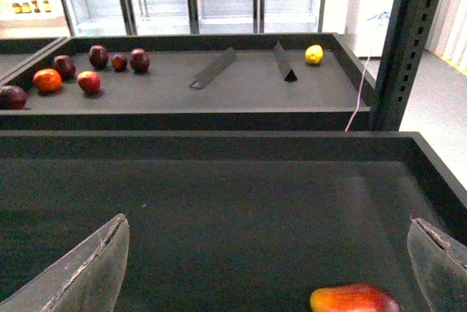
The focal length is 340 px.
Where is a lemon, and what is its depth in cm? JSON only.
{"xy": [314, 52], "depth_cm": 136.8}
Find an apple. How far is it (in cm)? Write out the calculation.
Location: (89, 79)
Endpoints: (78, 82), (100, 82)
Apparent size = 100 - 78 = 22 px
True size: about 7.3 cm
Distance from the camera = focal length * true size / apparent size = 340 * 7.3 / 22 = 112.8 cm
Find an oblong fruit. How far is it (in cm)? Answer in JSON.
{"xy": [354, 309], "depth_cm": 45.8}
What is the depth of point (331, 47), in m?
1.51
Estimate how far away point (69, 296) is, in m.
0.07
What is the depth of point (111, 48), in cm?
156.4
